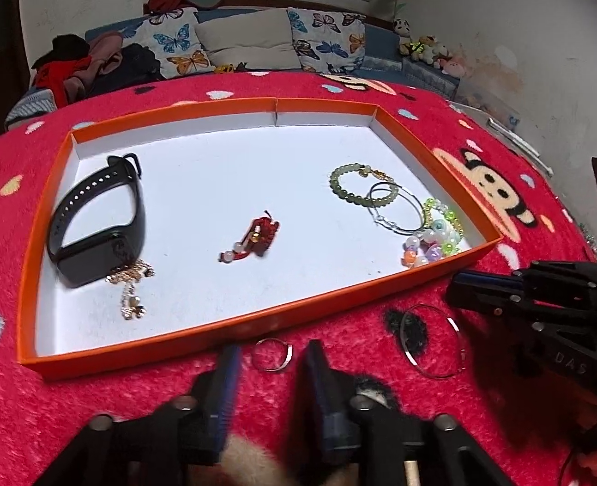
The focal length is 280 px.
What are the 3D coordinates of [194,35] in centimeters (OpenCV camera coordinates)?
(-53.5, -117.7, 119.2)

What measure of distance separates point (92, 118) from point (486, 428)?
0.453 meters

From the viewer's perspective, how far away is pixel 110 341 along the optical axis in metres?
0.108

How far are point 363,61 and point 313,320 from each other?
2.232m

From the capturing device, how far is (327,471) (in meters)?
0.092

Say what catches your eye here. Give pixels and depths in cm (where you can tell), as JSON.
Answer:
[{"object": "large silver hoop", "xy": [431, 340]}, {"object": "orange tray", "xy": [153, 345], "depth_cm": 9.1}, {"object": "small silver ring", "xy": [270, 354]}, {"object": "black smart band", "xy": [97, 226]}, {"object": "red knotted charm", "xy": [255, 240], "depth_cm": 15.1}, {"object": "gold chain", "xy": [128, 286]}]

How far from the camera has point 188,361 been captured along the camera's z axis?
0.113 meters

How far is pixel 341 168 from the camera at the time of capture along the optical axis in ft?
0.732

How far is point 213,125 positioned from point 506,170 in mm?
408

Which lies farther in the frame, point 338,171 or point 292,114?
point 292,114

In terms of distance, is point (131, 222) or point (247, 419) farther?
point (131, 222)

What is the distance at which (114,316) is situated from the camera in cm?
11.6

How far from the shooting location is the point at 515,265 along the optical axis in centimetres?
21.3

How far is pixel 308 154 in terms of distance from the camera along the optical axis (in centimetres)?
23.1

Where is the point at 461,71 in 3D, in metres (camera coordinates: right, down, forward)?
(1.212, -1.286, 1.550)

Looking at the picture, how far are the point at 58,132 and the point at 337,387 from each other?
0.369 m

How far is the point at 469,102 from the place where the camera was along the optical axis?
4.824 feet
